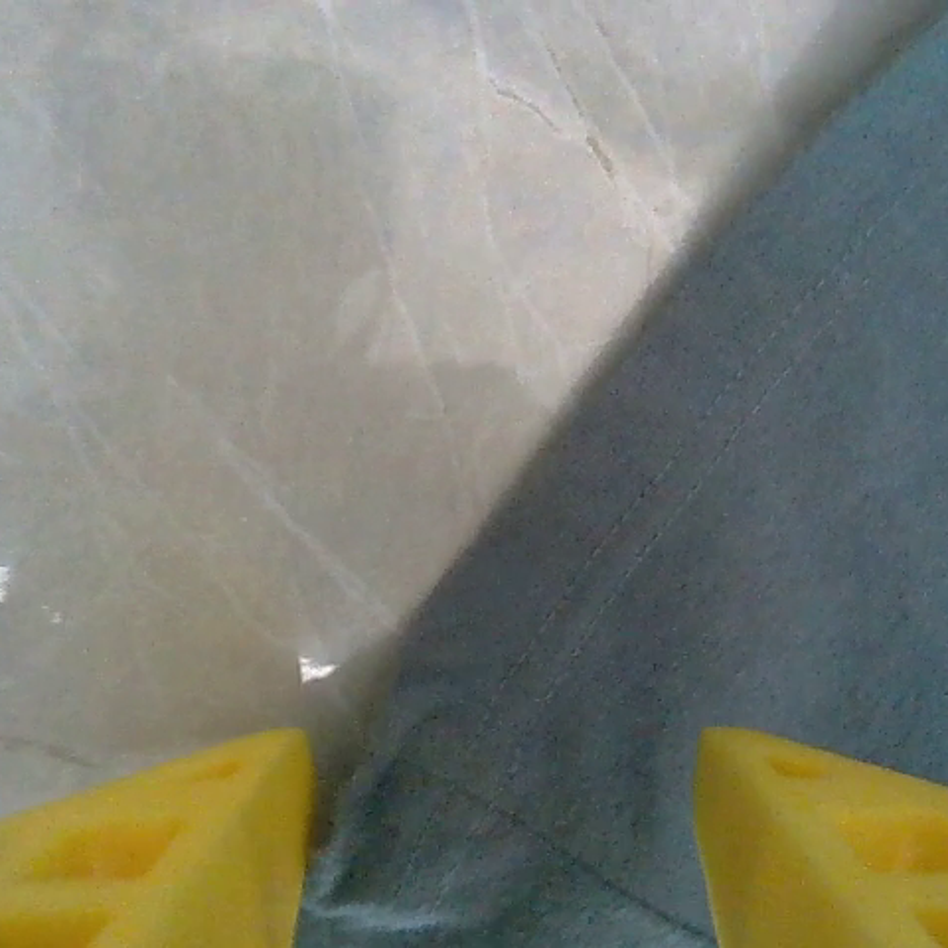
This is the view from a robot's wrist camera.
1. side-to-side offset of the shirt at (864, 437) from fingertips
0.049 m right
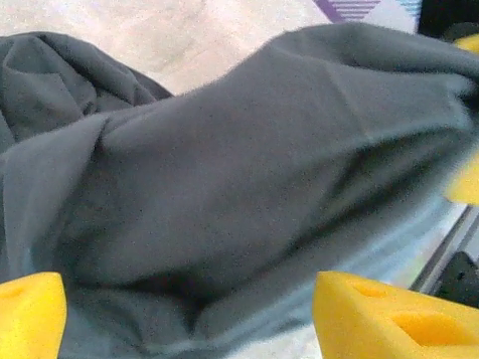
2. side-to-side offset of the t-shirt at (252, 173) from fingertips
0.021 m right
